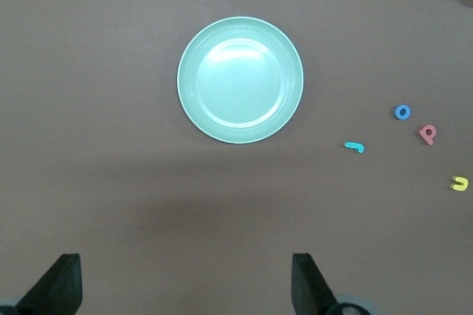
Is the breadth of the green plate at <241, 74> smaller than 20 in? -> yep
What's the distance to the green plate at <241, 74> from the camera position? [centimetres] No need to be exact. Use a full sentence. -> The green plate at <241, 74> sits 58 cm from the camera.
